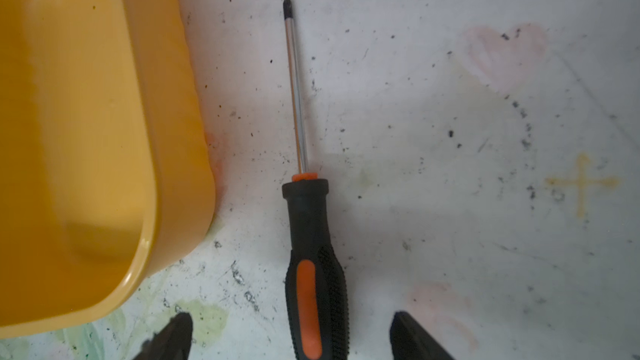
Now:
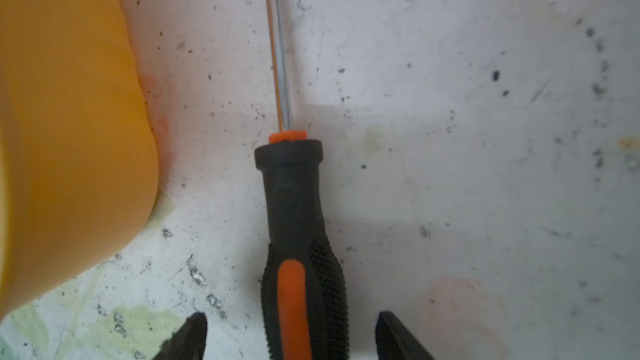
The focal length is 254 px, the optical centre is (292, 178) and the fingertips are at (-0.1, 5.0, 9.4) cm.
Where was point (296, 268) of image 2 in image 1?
[309, 266]
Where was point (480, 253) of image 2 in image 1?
[449, 262]
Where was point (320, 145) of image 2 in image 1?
[327, 182]
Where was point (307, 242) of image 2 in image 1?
[317, 248]
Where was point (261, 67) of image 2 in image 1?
[287, 128]
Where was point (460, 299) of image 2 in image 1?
[436, 299]
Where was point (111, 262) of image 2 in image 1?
[175, 266]
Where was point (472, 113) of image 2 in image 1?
[436, 159]
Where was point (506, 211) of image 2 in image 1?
[466, 231]
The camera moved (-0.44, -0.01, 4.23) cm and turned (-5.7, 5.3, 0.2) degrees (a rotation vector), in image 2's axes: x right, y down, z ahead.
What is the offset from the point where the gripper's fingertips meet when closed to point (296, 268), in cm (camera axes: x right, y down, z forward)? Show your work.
In image 1: (309, 266)
Lens distortion: small
With the camera's turn undone = (309, 266) rotated by (5.7, -5.3, -0.2) degrees = (286, 238)
Shift in y = 238 - 268 = -30 px
Pixels from centre = 238 - 178 = 60 px
Depth = (focal length · move down - pixels from centre · move ahead) / shift = (254 · (-0.01) - 60 · 4.23) / (-30) = (-2.54 - 253.8) / (-30) = -256.34 / (-30) = 8.5 cm
Right of the camera = (x - centre x) · depth / focal length = (296 - 292) · 8.5 / 254 = 0.1 cm
Down from the camera = (y - centre y) · depth / focal length = (268 - 178) · 8.5 / 254 = 3.0 cm
From the fingertips = (right, down, depth) - fingertips = (0.1, 3.0, 8.5) - (-0.1, 5.0, 9.4) = (0.2, -2.0, -0.9) cm
If I closed now, would that point be between the fingertips? no
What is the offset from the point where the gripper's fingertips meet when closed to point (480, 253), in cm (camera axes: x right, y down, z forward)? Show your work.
In image 1: (449, 262)
Lens distortion: small
With the camera's turn undone = (449, 262) rotated by (5.7, -5.3, -0.2) degrees = (415, 231)
Shift in x = 415 - 480 = -65 px
Pixels from centre = 415 - 292 = 123 px
Depth = (focal length · move right - pixels from centre · move ahead) / shift = (254 · (-0.44) - 123 · 4.23) / (-65) = (-111.76 - 520.29) / (-65) = -632.05 / (-65) = 9.7 cm
Right of the camera ≈ 7.2 cm
Down from the camera ≈ 2.7 cm
From the fingertips = (right, down, depth) - fingertips = (7.2, 2.7, 9.7) - (-0.1, 5.0, 9.4) = (7.3, -2.3, 0.3) cm
If I closed now, would that point be between the fingertips? no
